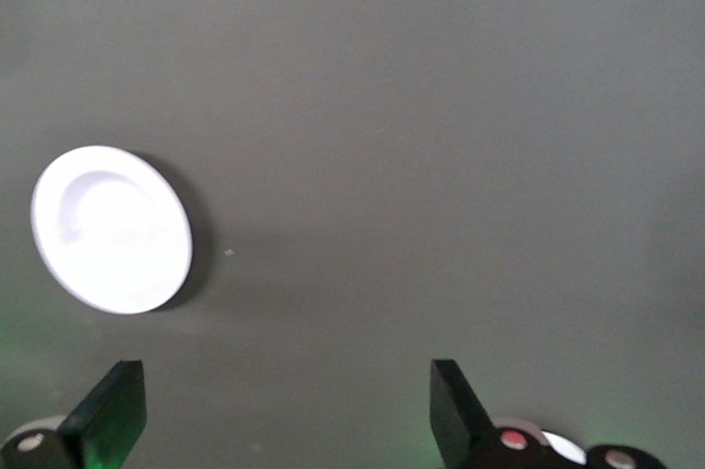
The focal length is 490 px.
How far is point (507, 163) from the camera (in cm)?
50.5
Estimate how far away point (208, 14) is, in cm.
53.3
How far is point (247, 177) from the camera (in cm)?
57.8
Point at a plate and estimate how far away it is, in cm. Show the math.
Location: (111, 231)
Edges: (48, 167), (173, 293)
Span in the image = √((173 − 48)² + (293 − 167)²) = 177 px
Physical span ≈ 21.9 cm
Distance from the camera = focal length × physical span ÷ span in the image = 490 × 21.9 ÷ 177 = 60.6 cm
